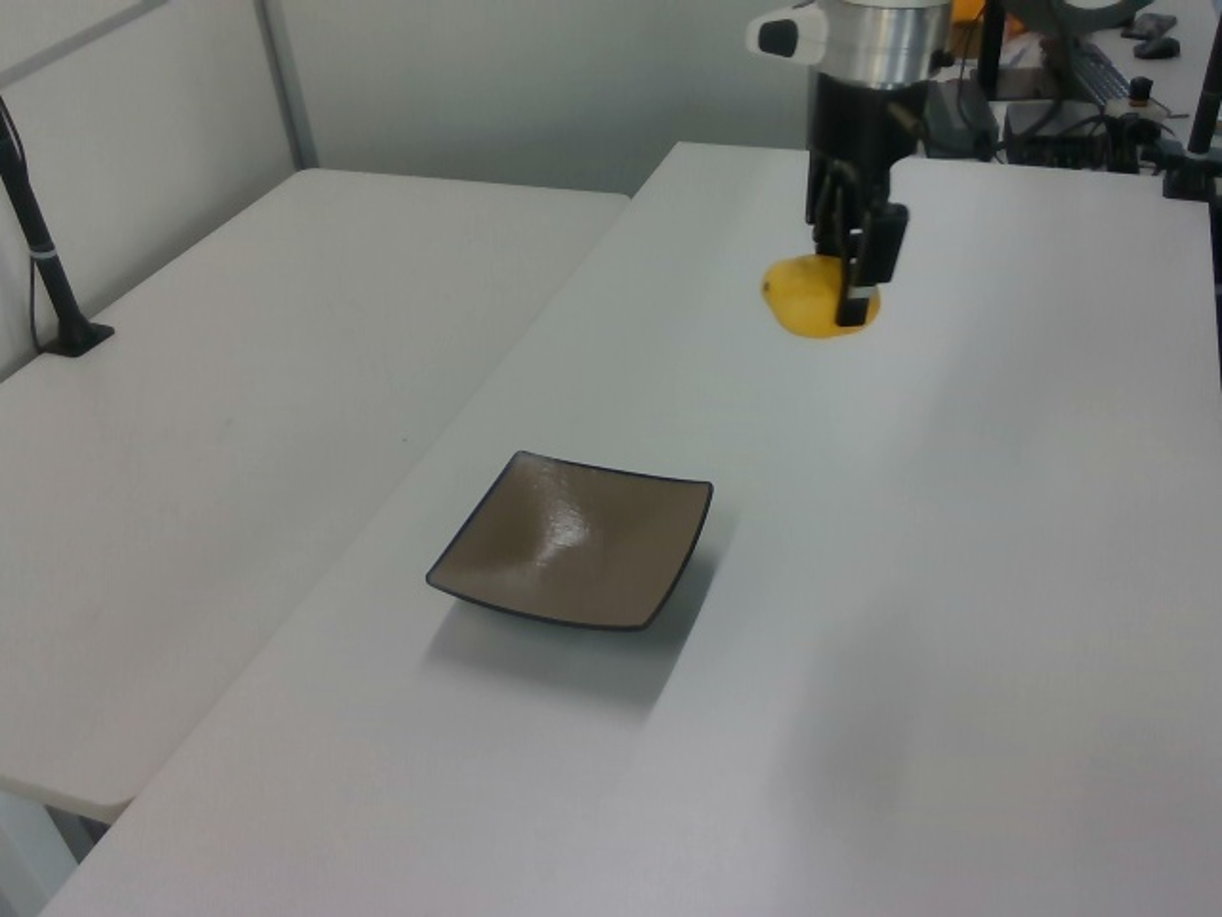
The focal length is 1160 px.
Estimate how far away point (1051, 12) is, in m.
0.66
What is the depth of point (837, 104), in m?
0.78
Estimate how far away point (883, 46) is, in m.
0.74
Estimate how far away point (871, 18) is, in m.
0.74
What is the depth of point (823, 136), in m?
0.80
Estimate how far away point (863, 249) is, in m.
0.80
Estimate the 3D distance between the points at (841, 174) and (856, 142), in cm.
5.3
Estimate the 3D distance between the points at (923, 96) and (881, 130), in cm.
3.8
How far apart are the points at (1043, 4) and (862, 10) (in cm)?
12.0
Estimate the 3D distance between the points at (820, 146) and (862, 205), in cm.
5.0
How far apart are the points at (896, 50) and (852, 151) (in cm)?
7.3
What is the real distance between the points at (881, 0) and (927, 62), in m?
0.05
